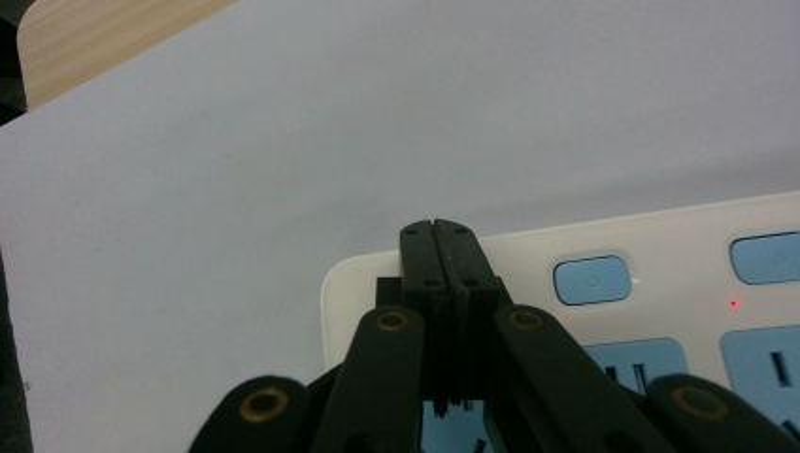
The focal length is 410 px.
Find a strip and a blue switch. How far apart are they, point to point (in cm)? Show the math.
Strip: pixel (663, 251), depth ≈ 10.2 cm
Blue switch: pixel (589, 282), depth ≈ 10.4 cm
Gap across the image ≈ 1.9 cm
Depth gap = 10.4 - 10.2 = 0.2 cm
Distance = sqrt(gap across the image^2 + depth gap^2) = sqrt(1.9^2 + 0.2^2) = 1.9 cm
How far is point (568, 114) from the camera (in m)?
0.14
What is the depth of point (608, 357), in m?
0.10
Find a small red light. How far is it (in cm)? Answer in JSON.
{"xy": [733, 304], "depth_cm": 9.7}
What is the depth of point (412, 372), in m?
0.06
